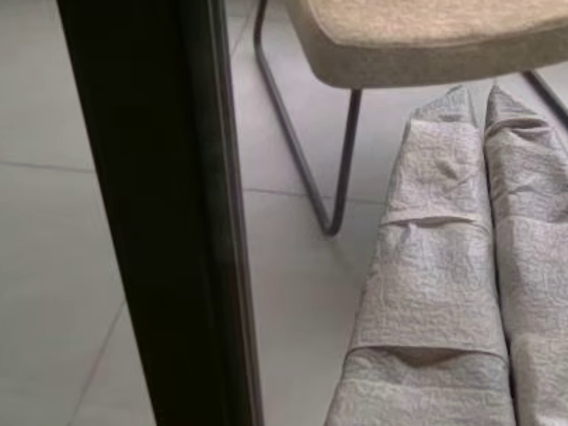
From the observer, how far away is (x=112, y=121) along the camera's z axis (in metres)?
0.656

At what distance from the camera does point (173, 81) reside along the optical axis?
2.044ft

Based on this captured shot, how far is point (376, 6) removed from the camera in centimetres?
140.8

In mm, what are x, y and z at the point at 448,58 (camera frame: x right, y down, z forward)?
(250, -229, 1358)

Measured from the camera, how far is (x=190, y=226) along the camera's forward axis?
72.1 cm

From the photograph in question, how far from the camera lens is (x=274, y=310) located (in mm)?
1490

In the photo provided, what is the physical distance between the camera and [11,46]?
79.55 inches

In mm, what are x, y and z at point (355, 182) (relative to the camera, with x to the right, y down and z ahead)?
(135, -50, 1664)

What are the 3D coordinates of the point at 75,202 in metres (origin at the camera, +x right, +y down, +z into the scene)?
(-0.362, -0.016, 1.695)

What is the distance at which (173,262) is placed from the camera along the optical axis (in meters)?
0.756

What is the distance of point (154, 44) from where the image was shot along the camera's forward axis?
60.2cm

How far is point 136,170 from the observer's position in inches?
27.07
